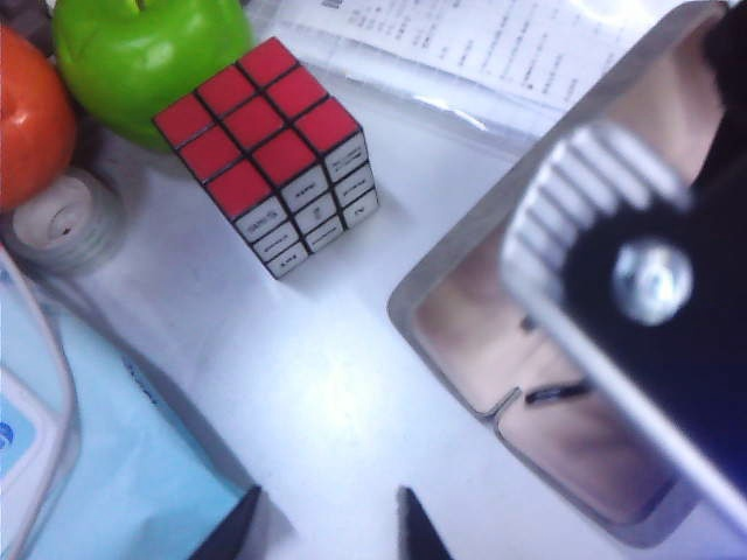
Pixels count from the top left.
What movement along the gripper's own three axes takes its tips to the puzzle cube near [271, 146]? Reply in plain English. About 3.2 cm to the left, 3.0 cm up and 12.2 cm forward.
